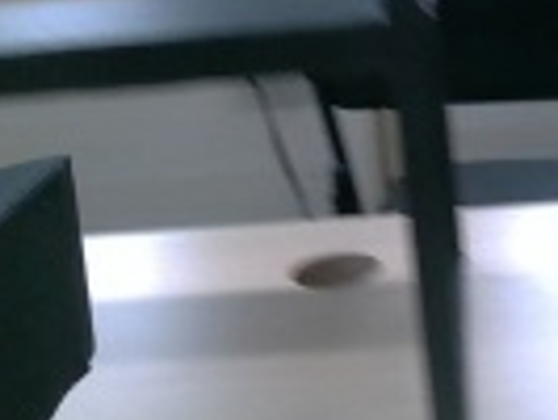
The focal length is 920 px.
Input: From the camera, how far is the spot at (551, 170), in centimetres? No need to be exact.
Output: 134
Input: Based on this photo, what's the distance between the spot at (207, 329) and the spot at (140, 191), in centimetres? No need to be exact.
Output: 112
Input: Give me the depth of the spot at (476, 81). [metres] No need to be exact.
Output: 0.96
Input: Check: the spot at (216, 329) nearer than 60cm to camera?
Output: yes
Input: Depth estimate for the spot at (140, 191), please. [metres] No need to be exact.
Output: 1.57
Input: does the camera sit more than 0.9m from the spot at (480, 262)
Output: no
